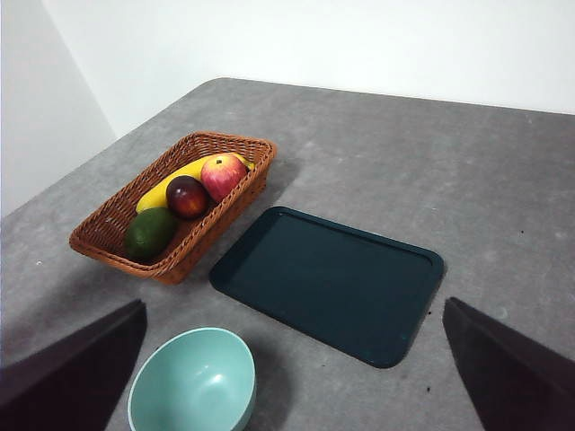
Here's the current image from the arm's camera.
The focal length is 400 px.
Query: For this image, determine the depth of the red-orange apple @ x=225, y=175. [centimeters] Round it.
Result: Approx. 59 cm
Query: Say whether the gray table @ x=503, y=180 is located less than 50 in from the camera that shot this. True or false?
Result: True
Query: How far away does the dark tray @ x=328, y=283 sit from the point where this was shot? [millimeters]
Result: Approx. 491 mm
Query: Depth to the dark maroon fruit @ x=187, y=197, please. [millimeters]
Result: Approx. 584 mm
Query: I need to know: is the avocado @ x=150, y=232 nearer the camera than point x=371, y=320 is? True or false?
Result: False
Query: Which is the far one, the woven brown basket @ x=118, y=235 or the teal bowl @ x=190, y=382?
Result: The woven brown basket
